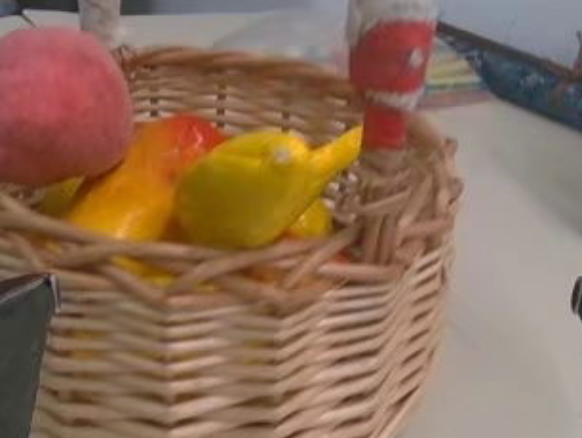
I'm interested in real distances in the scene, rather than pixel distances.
What is the distance between pixel (x=124, y=324) and pixel (x=257, y=204), measured point to point?
around 5.1 centimeters
Verify: pixel (x=19, y=223) has smaller depth from the camera than pixel (x=476, y=52). (yes/no)
yes
Figure out the depth difference between pixel (x=525, y=54) and the closer pixel (x=124, y=324)
around 54.6 centimeters
Estimate the real-world distance between pixel (x=525, y=54) and pixel (x=476, y=52).
around 4.7 centimeters
